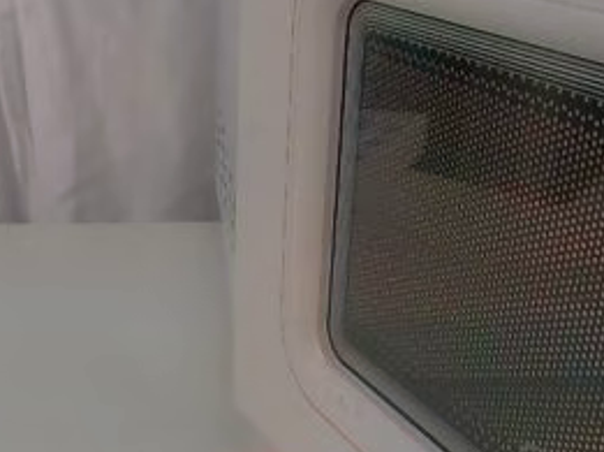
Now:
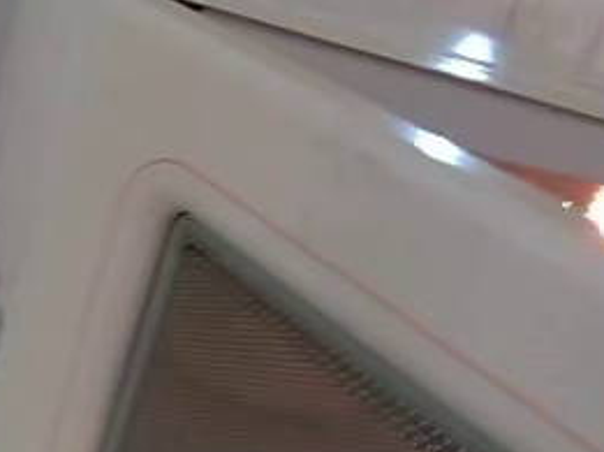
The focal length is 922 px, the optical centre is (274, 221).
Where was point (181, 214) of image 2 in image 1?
[355, 4]
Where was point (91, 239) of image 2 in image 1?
[278, 65]
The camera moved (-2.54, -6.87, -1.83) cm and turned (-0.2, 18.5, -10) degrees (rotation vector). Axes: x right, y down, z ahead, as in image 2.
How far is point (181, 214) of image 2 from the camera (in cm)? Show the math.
In image 1: (355, 4)
Lens distortion: small
With the camera's turn undone = (355, 4) rotated by (0.2, -18.5, 10) degrees = (93, -12)
Disparity in y = -12 - 214 = -226 px
Pixels from centre = -12 - 221 = -233 px
Depth = (focal length * move down - pixels from centre * move ahead) / disparity = (922 * (-6.87) - (-233) * (-1.83)) / (-226) = (-6334.14 - 426.39) / (-226) = -6760.53 / (-226) = 29.9 cm
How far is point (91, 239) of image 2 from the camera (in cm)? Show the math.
In image 1: (278, 65)
Lens distortion: small
With the camera's turn undone = (278, 65) rotated by (0.2, -18.5, 10) degrees = (1, 30)
Disparity in y = 30 - 239 = -209 px
Pixels from centre = 30 - 221 = -191 px
Depth = (focal length * move down - pixels from centre * move ahead) / disparity = (922 * (-6.87) - (-191) * (-1.83)) / (-209) = (-6334.14 - 349.53) / (-209) = -6683.67 / (-209) = 32.0 cm
